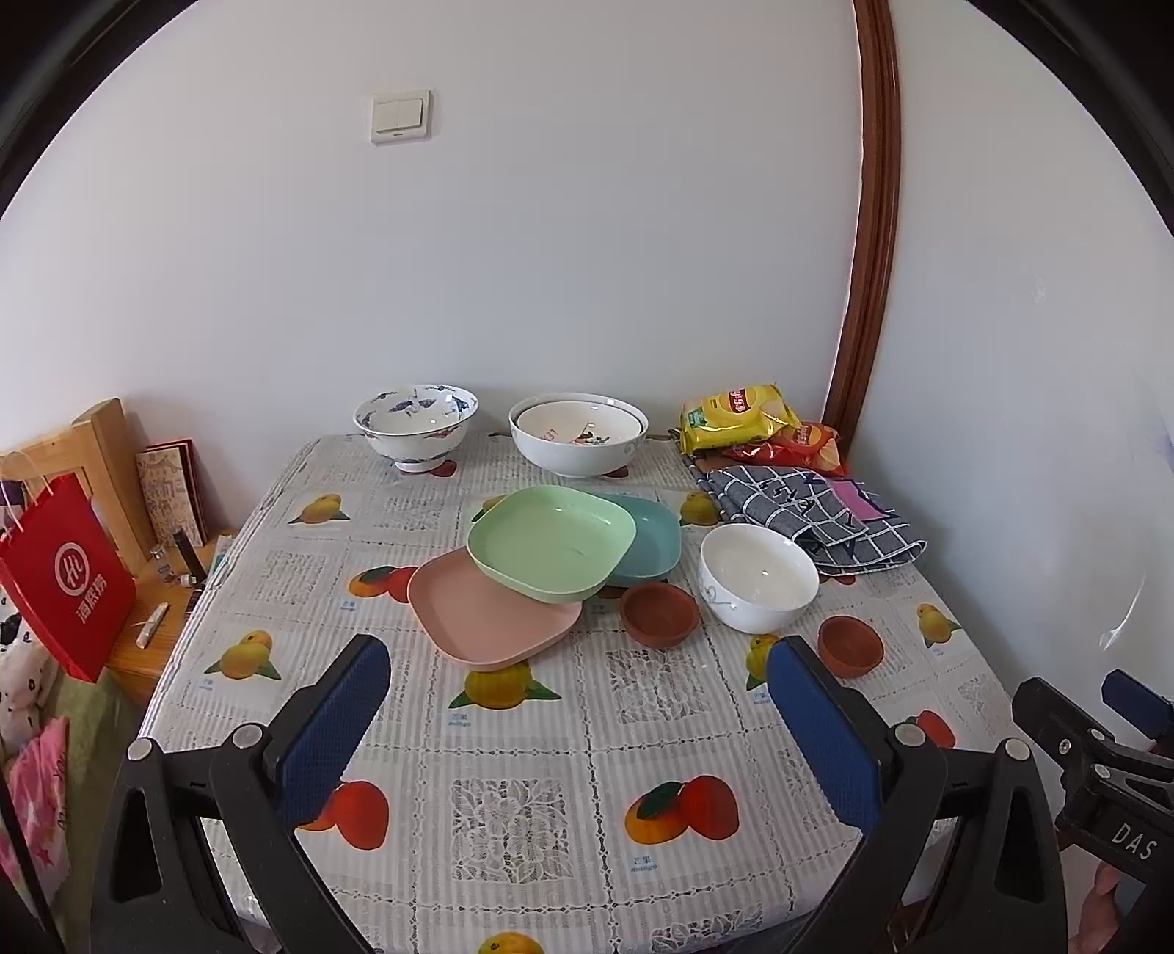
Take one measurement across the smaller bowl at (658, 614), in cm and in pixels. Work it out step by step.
Physical size ≈ 6.7 cm
Edges: (632, 587), (683, 639)
Size in pixels = √((683 - 632)² + (639 - 587)²) = 73 px
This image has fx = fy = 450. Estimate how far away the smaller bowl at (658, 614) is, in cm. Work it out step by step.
Distance from the camera = focal length · physical size / size in pixels = 450 · 6.7 / 73 = 41.3 cm
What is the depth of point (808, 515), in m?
0.529
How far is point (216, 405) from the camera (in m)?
0.617
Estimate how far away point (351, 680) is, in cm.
8.5
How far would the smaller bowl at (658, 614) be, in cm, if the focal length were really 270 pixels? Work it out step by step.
Distance from the camera = focal length · physical size / size in pixels = 270 · 6.7 / 73 = 24.8 cm
